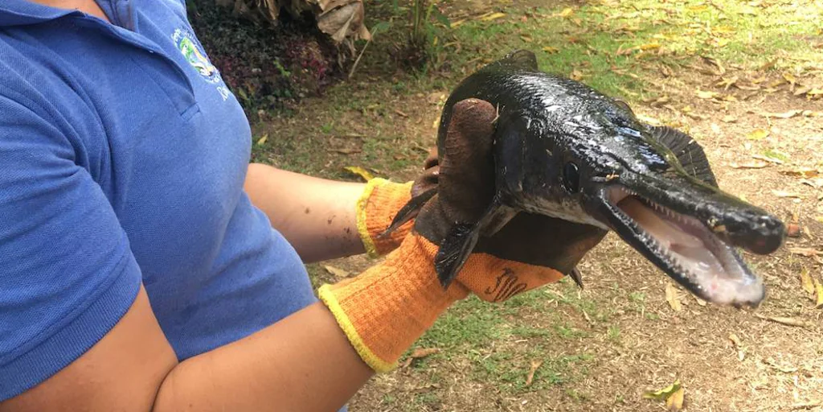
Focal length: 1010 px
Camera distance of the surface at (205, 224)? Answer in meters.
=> 0.932 meters.
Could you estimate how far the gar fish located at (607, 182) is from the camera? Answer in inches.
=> Maybe 36.4 inches.
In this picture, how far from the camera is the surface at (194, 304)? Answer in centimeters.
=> About 97.2 centimeters.
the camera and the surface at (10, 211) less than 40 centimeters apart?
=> no
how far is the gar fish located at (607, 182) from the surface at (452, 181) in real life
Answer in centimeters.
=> Around 17.3 centimeters, point to point.
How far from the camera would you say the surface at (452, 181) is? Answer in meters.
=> I'd estimate 1.031 meters.
